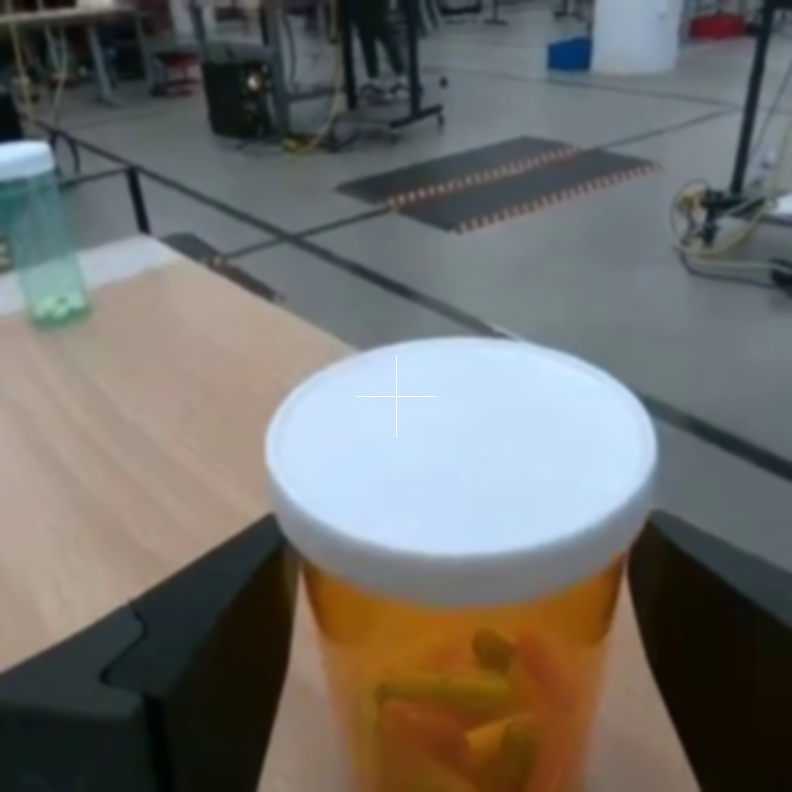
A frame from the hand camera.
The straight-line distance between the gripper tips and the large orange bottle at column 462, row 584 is 3 centimeters.
